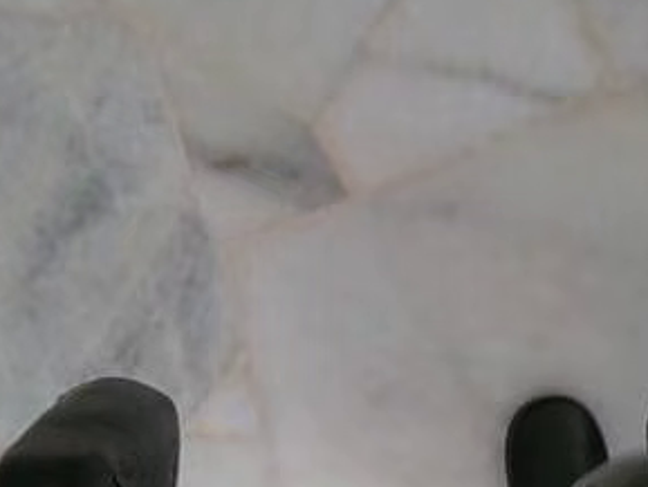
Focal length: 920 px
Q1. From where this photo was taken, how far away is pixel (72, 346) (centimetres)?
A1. Close to 66.8 cm.

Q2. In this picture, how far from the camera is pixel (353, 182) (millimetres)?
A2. 645 mm.

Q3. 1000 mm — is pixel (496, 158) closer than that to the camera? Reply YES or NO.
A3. YES

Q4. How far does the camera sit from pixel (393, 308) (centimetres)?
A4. Pixel (393, 308) sits about 63.6 cm away.

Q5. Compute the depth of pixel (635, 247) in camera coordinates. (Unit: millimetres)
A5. 616 mm from the camera.

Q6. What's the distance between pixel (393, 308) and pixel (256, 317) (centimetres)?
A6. That's roughly 9.8 cm.

